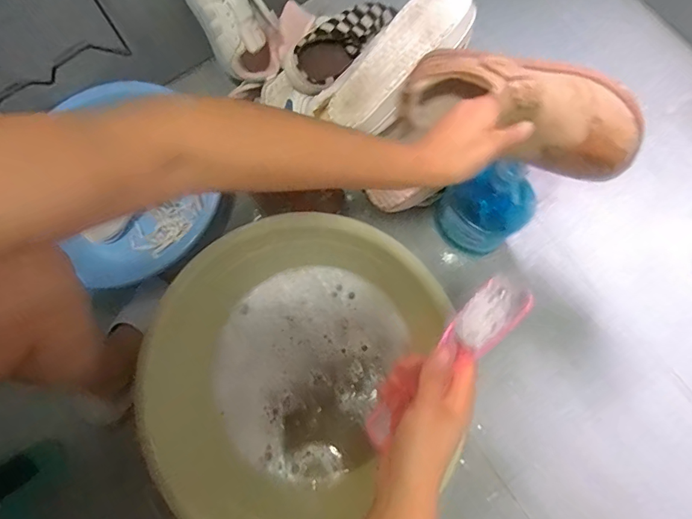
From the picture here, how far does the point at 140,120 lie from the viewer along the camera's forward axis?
26.5cm

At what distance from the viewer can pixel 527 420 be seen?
681 mm

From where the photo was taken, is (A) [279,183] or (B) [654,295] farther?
(B) [654,295]

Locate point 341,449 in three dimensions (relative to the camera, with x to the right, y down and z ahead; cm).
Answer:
(-0.6, 26.8, 67.3)

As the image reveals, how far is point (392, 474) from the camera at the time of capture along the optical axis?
361 millimetres

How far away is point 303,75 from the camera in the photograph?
0.675 meters

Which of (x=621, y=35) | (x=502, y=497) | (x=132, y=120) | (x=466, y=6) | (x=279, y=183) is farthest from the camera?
(x=621, y=35)

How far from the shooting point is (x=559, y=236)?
727 mm

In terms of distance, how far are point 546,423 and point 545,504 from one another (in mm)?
106

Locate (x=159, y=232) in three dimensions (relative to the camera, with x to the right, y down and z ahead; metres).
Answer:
(-0.312, -0.048, 0.754)

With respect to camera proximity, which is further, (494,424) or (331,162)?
(494,424)

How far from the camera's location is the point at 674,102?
2.445 ft

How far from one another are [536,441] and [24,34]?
0.922m

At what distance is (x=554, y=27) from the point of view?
789 mm

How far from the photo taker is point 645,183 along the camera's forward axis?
728 mm

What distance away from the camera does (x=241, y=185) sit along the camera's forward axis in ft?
1.132

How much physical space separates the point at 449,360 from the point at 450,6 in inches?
17.84

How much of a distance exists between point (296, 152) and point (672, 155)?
711 mm

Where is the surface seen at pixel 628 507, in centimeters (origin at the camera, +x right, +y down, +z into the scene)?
(38.6, 33.5, 64.4)

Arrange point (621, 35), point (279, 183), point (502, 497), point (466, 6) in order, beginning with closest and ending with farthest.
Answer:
point (279, 183), point (466, 6), point (502, 497), point (621, 35)

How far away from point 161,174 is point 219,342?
1.483 feet

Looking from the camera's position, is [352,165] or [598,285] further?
[598,285]

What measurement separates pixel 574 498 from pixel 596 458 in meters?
0.063
